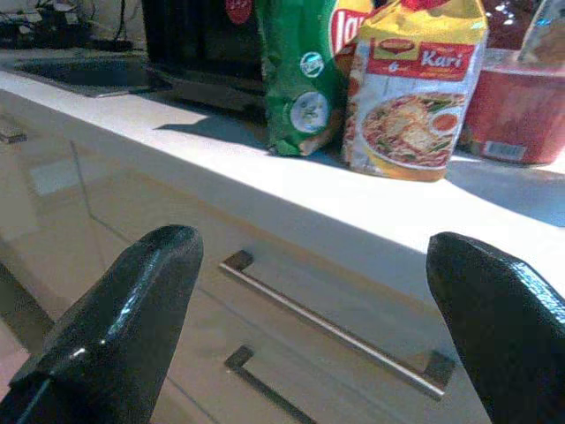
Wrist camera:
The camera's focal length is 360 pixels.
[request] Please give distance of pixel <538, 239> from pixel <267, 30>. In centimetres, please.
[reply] 24 centimetres
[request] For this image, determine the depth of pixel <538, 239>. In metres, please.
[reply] 0.22 metres
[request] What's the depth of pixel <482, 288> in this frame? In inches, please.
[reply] 3 inches
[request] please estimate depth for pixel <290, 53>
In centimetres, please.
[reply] 28 centimetres
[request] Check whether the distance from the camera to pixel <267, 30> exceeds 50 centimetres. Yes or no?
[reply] no
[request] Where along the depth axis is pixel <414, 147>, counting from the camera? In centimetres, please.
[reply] 28 centimetres
